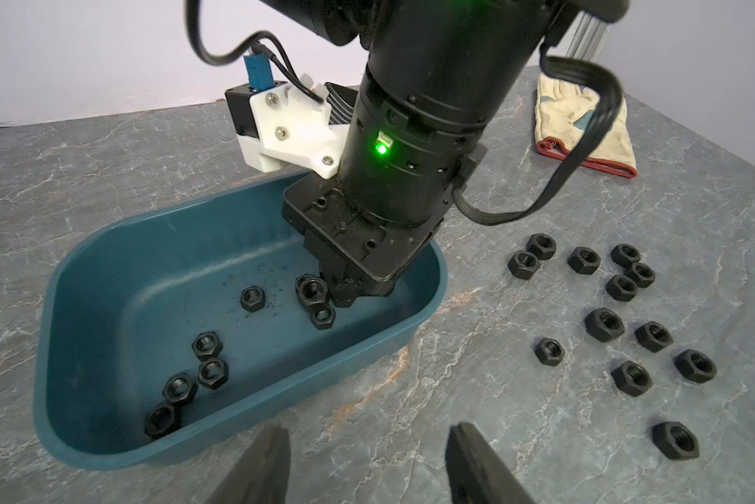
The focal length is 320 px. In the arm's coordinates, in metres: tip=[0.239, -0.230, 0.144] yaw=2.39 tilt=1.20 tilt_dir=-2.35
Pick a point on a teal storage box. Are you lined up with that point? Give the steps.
Teal storage box: at (147, 286)
Spot straight below the gripper: (347, 501)
Gap right in the image ≈ -0.174 m
Gap up in the image ≈ 0.137 m
Image right, in the arm's axes = (cos(yaw), sin(yaw)) = (cos(2.39), sin(2.39)) = (-0.731, 0.683)
Image up, in the arm's axes = (-sin(yaw), cos(yaw)) = (-0.683, -0.731)
Move = gap right × image right + gap up × image up = -0.174 × (-0.731, 0.683) + 0.137 × (-0.683, -0.731) = (0.034, -0.219) m
New position = tip + move = (0.239, -0.230) + (0.034, -0.219) = (0.273, -0.449) m
Distance to move = √(0.034² + (-0.219)²) = 0.222 m
Lined up (within 0.02 m)? 0.222 ≥ 0.02, so no
